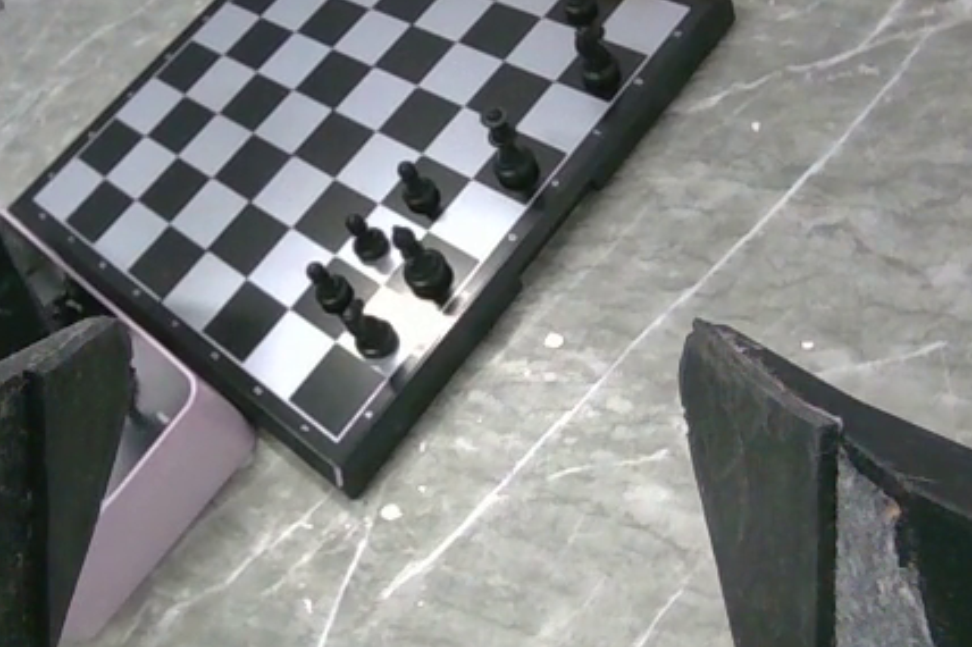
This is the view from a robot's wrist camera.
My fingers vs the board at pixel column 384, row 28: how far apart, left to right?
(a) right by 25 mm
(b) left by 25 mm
b
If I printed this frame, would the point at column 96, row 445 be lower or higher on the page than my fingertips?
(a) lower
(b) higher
a
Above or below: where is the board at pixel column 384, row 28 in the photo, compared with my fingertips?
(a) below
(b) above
b
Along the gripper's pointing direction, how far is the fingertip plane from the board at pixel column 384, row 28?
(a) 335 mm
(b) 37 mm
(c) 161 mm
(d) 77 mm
a
